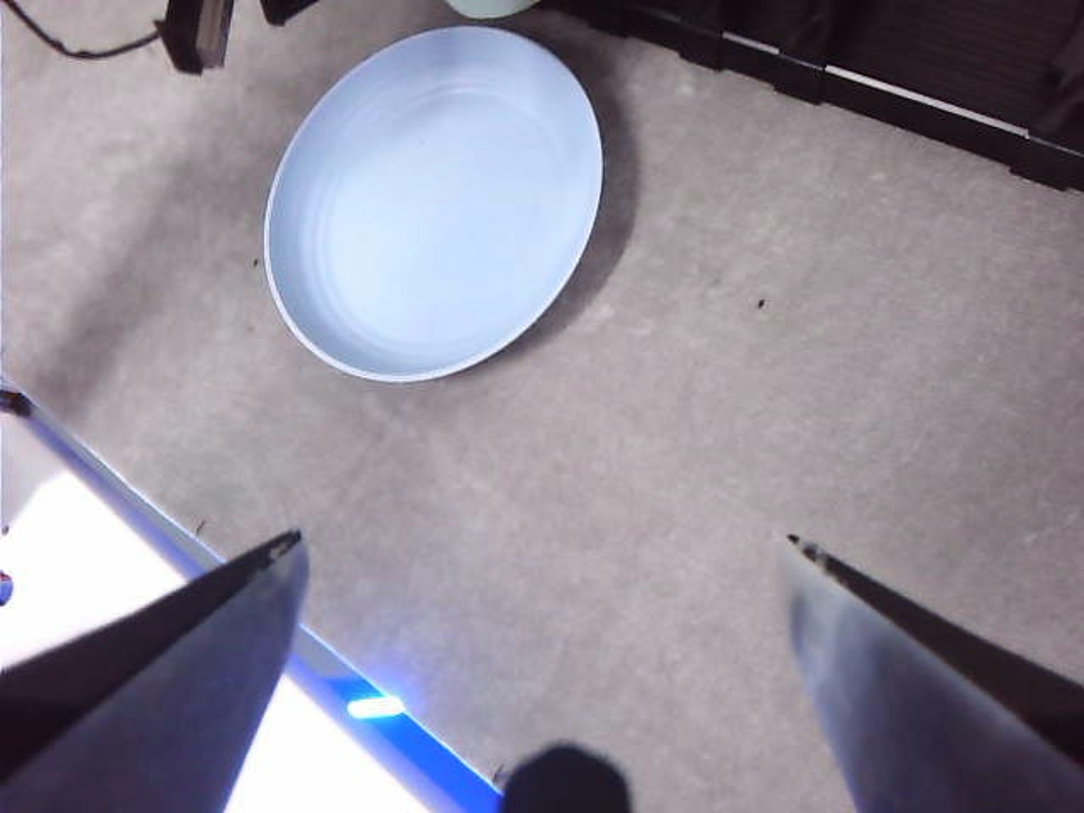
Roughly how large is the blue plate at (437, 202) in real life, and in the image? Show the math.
True size ≈ 19.8 cm
Opposite edges: (318, 358), (548, 52)
Size in the image = √((548 - 318)² + (358 - 52)²) = 383 px
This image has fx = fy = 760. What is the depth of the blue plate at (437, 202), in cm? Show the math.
Distance = focal length × true size / size in the image = 760 × 19.8 / 383 = 39.3 cm
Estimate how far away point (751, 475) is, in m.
0.34
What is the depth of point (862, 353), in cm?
33.7
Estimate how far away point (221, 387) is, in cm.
45.5
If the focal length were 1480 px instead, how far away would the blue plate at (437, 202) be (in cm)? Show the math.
Distance = focal length × true size / size in the image = 1480 × 19.8 / 383 = 76.5 cm
